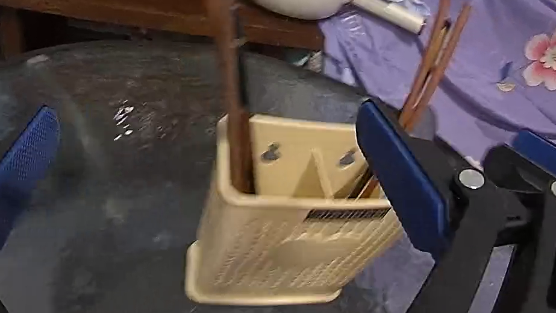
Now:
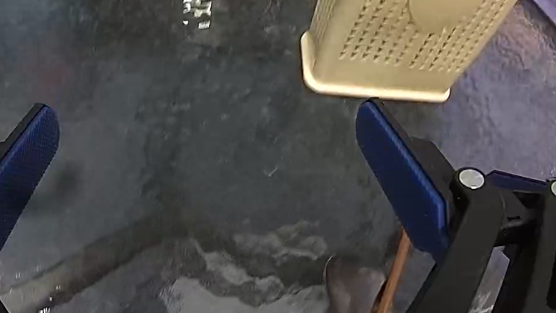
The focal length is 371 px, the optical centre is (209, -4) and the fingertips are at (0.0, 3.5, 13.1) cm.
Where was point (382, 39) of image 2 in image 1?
[254, 274]
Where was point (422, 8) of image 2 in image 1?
[290, 258]
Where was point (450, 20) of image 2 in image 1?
[324, 259]
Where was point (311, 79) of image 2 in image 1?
[192, 291]
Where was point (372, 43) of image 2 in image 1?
[244, 276]
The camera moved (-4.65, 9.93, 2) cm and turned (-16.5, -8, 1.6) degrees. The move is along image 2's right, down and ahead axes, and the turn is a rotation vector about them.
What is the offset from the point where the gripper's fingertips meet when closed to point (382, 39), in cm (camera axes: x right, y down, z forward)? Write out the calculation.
Same point in image 1: (254, 274)
Lens distortion: too large to triangulate
Depth by eye: about 22.6 cm
Right of the camera: about 11.5 cm
Down from the camera: about 2.8 cm
From the fingertips = (right, down, depth) - fingertips = (11.5, 2.8, 22.6) - (0.0, 3.5, 13.1) = (11.5, -0.7, 9.5) cm
If I closed now, would that point be between the fingertips? no
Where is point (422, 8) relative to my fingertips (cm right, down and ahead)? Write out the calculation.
Same point in image 1: (290, 258)
Lens distortion: too large to triangulate
Depth by eye: about 20.1 cm
Right of the camera: about 13.1 cm
Down from the camera: about 0.7 cm
From the fingertips = (right, down, depth) - fingertips = (13.1, 0.7, 20.1) - (0.0, 3.5, 13.1) = (13.1, -2.8, 7.0) cm
If I closed now, would that point be between the fingertips? no
